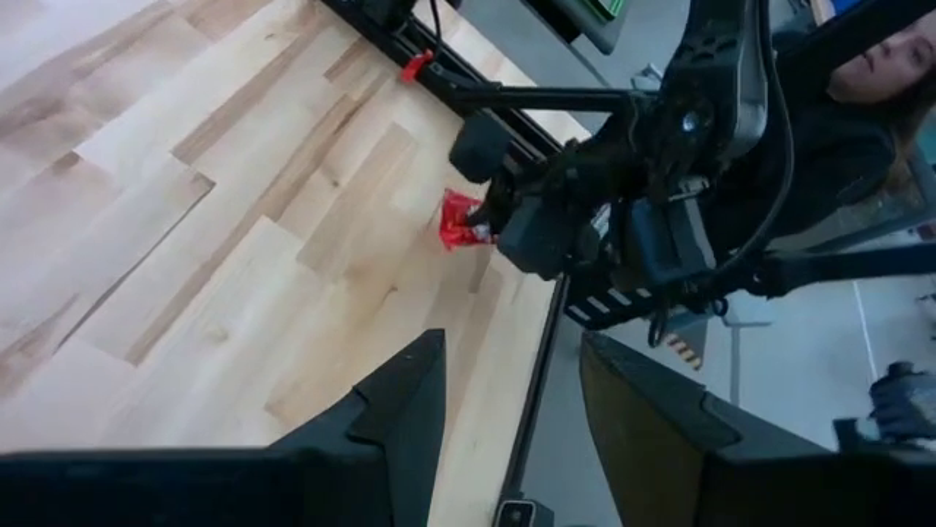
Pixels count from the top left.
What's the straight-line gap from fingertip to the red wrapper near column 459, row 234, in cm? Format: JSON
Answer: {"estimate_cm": 38.0}
